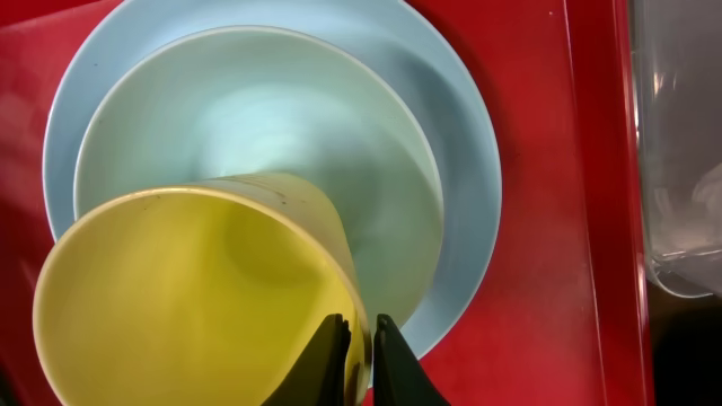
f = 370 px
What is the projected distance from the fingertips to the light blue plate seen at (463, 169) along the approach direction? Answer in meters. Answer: About 0.075 m
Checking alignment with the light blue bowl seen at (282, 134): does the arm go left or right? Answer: Left
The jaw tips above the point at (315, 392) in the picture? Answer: Yes
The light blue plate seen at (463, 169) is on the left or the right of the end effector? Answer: Right
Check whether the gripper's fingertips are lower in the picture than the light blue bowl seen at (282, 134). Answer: Yes
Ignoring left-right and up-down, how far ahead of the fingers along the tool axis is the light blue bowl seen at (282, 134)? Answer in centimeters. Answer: About 8.6 cm
